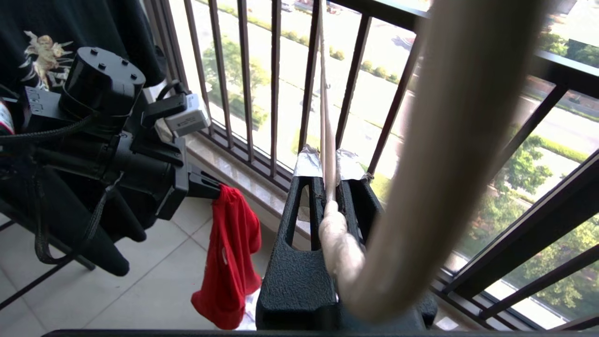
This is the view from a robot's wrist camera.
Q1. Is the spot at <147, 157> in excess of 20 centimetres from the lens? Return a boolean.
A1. true

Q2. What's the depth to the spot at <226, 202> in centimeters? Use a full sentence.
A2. Looking through the camera, the spot at <226, 202> is about 39.5 centimetres away.

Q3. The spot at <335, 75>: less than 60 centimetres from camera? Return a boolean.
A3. false

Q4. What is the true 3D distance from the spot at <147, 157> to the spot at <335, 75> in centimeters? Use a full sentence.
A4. The straight-line distance between the spot at <147, 157> and the spot at <335, 75> is 62.4 centimetres.

